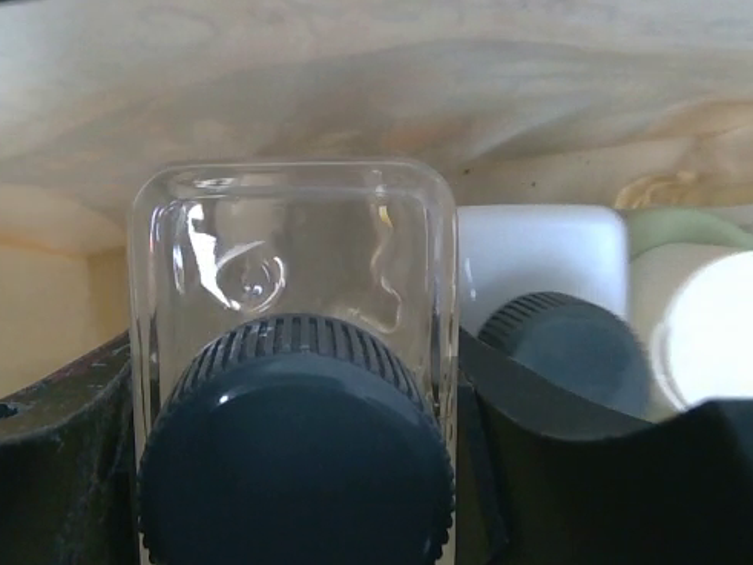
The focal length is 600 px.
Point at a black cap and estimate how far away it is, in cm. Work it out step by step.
Pixel: (563, 338)
Endpoints: (498, 310), (647, 376)
Apparent span = √((647 - 498)² + (376 - 310)²) = 163 px
Physical span ≈ 3.2 cm
Distance from the camera = focal length × physical span / apparent span = 600 × 3.2 / 163 = 11.8 cm
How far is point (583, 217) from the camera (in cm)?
14.1
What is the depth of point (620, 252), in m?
0.141
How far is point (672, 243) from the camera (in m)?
0.166
